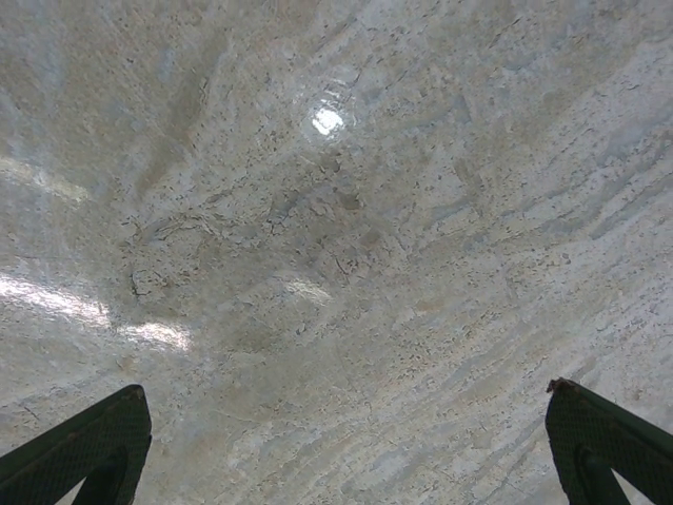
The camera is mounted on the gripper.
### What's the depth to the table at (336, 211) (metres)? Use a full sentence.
The depth of the table at (336, 211) is 0.123 metres.

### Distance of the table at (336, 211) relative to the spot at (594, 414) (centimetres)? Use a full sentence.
The distance from the spot at (594, 414) to the table at (336, 211) is 7.9 centimetres.

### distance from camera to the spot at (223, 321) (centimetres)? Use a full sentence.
Along the camera's viewing axis, the spot at (223, 321) is 12.5 centimetres out.

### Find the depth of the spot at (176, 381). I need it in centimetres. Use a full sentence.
From the lens, the spot at (176, 381) is about 12.8 centimetres away.

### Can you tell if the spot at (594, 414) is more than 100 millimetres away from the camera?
No.

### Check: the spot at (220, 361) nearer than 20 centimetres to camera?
Yes.

